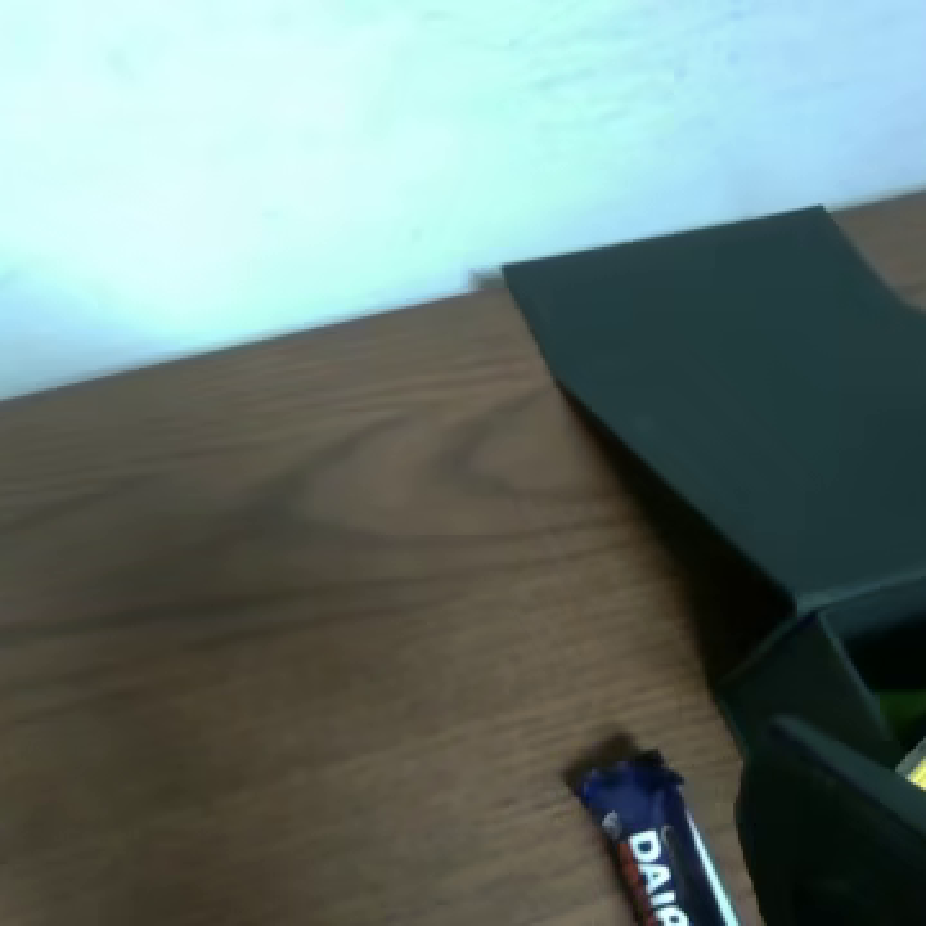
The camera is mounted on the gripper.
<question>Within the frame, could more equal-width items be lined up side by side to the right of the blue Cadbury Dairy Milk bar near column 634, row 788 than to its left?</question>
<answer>no</answer>
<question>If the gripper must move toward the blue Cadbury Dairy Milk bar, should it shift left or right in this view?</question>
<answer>right</answer>
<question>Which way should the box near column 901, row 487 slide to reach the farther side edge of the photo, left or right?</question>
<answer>left</answer>
